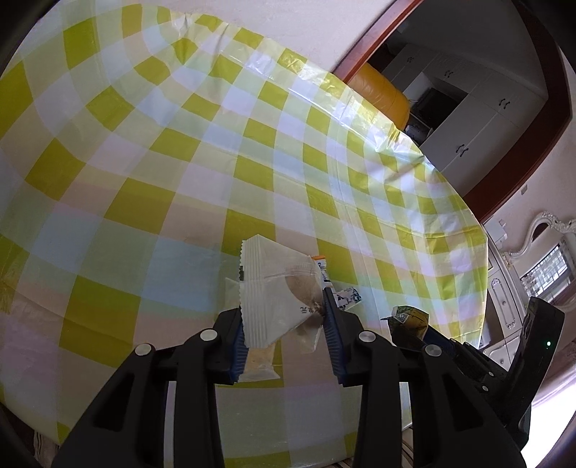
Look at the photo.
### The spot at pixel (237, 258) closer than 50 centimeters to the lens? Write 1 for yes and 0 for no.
1

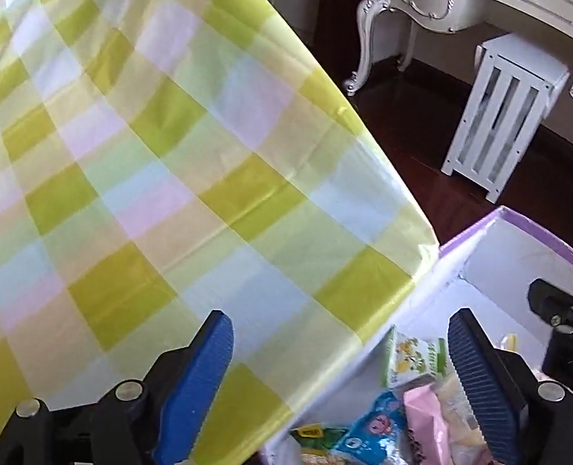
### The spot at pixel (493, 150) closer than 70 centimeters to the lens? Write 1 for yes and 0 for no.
0

